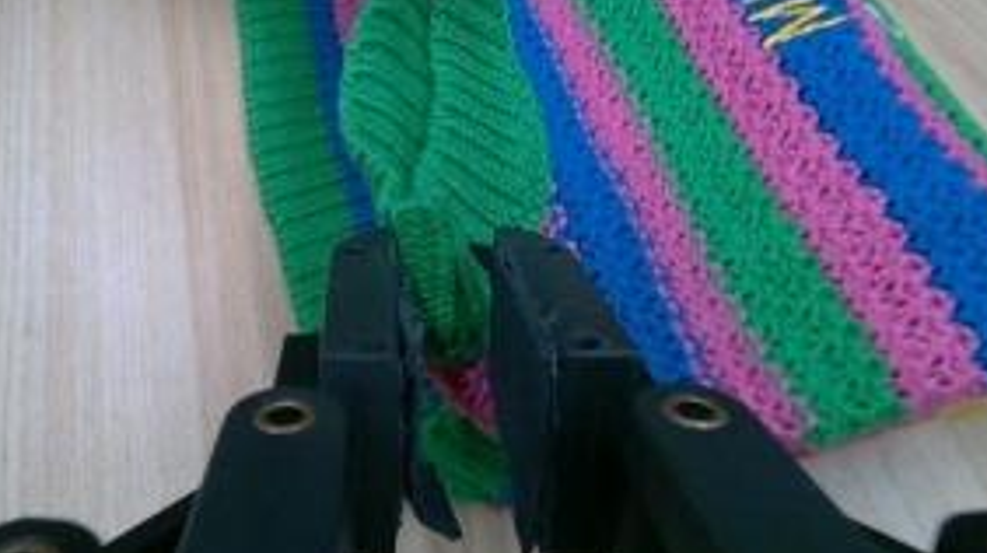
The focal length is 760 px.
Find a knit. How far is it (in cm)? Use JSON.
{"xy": [572, 50], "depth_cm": 16.1}
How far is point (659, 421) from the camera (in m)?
0.068
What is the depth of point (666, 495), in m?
0.063
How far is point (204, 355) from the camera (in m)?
0.144
